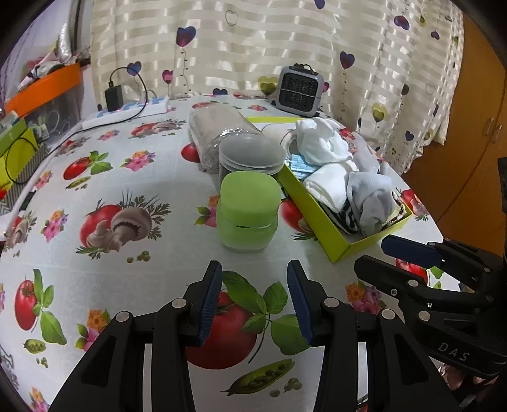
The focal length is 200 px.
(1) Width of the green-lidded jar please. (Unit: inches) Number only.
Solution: 1.9
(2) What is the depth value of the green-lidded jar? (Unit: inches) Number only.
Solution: 5.5
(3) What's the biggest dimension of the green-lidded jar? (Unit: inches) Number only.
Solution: 2.8
